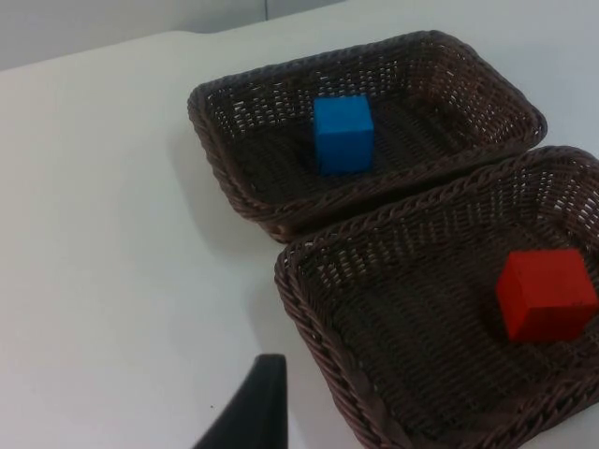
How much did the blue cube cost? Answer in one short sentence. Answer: I can't tell the cube's price from the photo.
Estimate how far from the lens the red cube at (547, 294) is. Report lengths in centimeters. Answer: 40.0cm
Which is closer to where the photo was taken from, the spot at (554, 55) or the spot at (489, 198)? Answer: The spot at (489, 198)
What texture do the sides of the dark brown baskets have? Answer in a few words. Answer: A woven, wicker-like texture
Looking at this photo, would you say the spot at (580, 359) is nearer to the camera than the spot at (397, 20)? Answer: Yep
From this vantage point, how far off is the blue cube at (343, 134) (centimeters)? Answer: 50.4cm
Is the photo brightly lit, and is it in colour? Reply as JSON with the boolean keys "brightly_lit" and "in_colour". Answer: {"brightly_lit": true, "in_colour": true}
